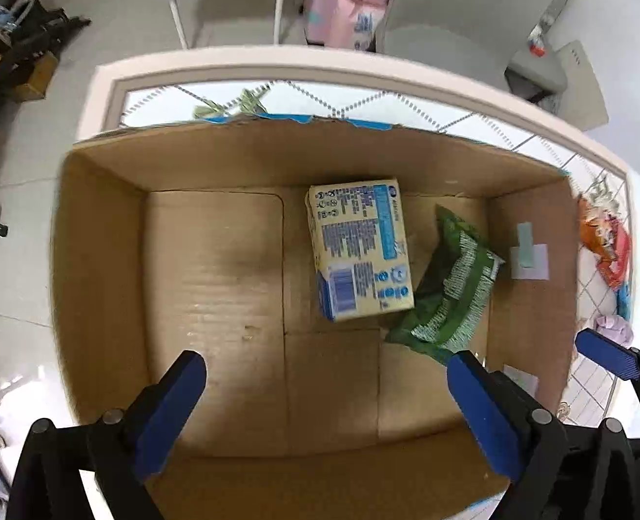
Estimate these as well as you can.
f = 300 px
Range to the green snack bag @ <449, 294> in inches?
8.2 inches, roughly.
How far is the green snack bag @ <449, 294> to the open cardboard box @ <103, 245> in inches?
The distance is about 9.7 inches.
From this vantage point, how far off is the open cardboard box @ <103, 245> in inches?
6.3 inches from the camera.
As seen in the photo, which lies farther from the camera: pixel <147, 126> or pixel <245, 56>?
Pixel <245, 56> is further away.
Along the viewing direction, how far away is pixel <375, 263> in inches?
About 7.9 inches from the camera.
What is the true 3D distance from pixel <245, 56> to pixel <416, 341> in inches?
About 11.8 inches.
